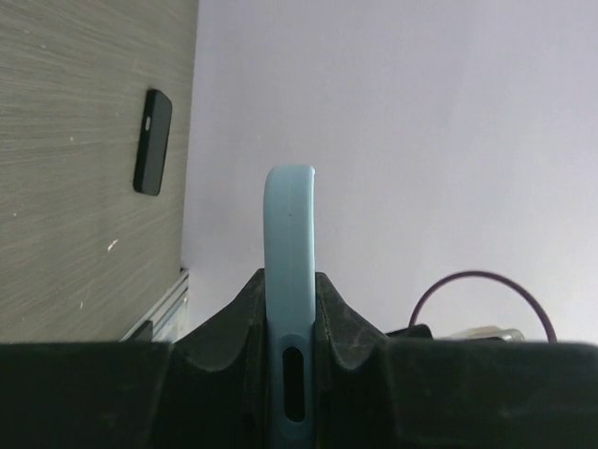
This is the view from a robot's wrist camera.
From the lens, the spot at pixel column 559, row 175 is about 79.7 centimeters away.
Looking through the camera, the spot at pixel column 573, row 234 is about 82.4 centimeters away.
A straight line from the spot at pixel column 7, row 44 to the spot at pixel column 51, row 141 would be 9.2 centimeters long.
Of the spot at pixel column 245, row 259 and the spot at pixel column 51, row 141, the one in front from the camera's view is the spot at pixel column 51, row 141.
